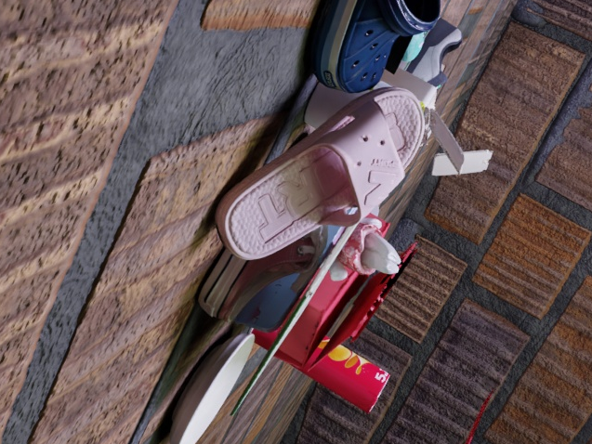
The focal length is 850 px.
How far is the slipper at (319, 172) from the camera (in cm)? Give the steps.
Edge pixels: (230, 251), (423, 109)
Actual size across the view ≈ 22.6 cm
Apparent size = sqrt((423 - 230)^2 + (251 - 109)^2) = 240 px
Depth = focal length * actual size / apparent size = 850 * 22.6 / 240 = 80.0 cm
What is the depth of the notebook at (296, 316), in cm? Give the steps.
Edge pixels: (352, 224), (230, 416)
Actual size across the view ≈ 25.8 cm
Apparent size = sqrt((352 - 230)^2 + (416 - 224)^2) = 227 px
Depth = focal length * actual size / apparent size = 850 * 25.8 / 227 = 96.6 cm
